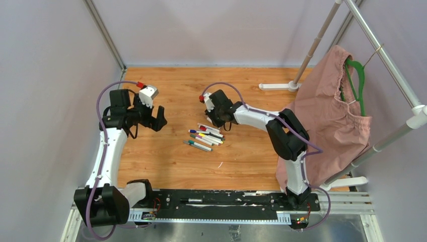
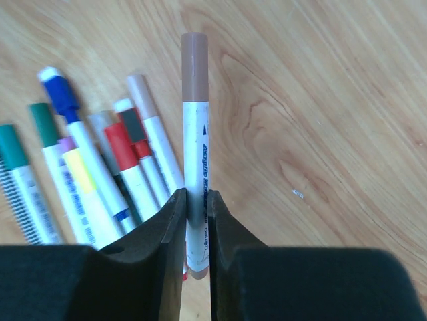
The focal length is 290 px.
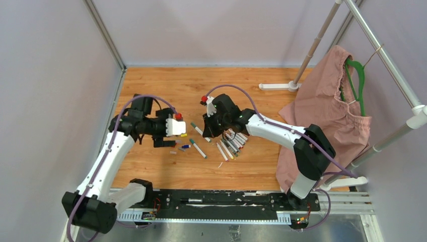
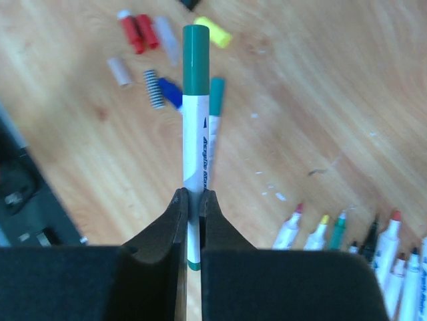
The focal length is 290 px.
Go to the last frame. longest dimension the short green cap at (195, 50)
I make the short green cap at (195, 50) about 30 millimeters.
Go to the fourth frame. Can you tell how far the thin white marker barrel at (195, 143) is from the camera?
About 138 millimeters from the camera.
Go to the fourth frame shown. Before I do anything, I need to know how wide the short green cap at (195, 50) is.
It measures about 12 millimeters.
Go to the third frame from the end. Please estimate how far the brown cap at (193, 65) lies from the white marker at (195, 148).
37 millimeters
